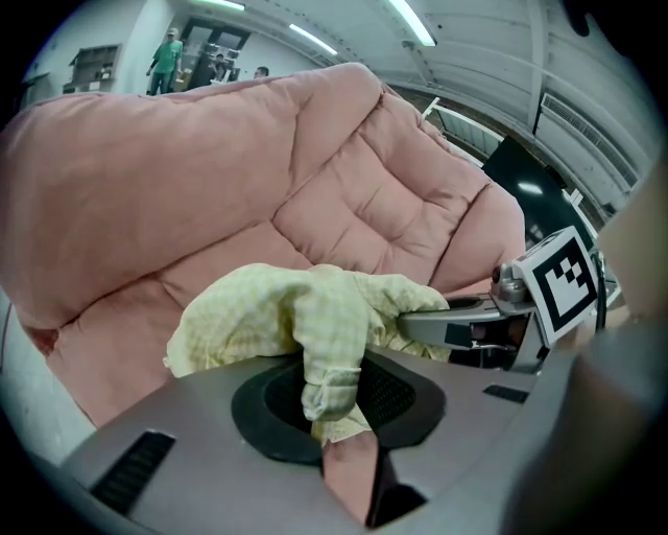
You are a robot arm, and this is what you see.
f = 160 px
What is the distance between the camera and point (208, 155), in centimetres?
11.2 cm.
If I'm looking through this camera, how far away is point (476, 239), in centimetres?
28.2 cm.
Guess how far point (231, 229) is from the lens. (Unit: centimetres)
19.4 cm.
